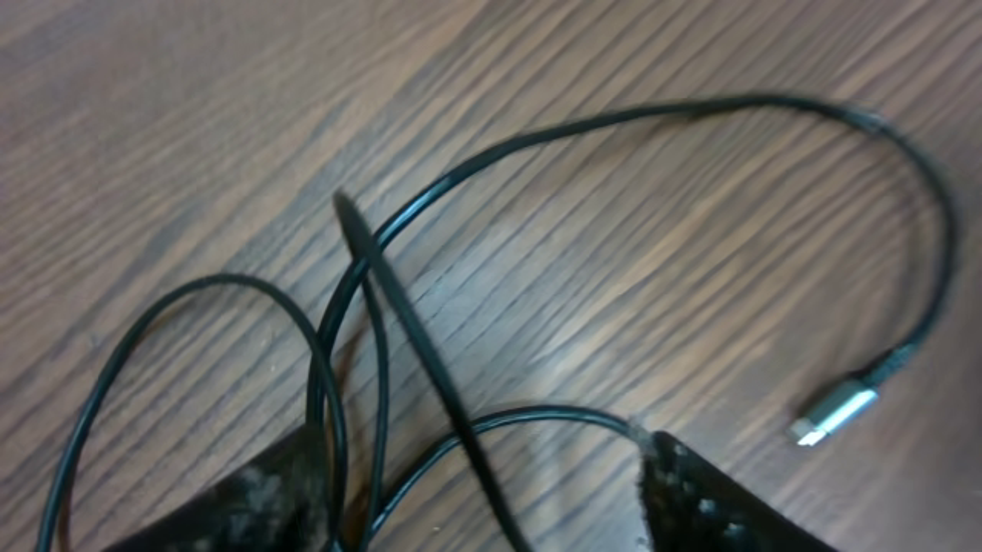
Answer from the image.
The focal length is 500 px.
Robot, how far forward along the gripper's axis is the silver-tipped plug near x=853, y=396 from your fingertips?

6.7 centimeters or so.

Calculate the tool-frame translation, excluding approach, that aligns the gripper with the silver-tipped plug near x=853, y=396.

Shift 12.8 centimeters right and 4.2 centimeters down.

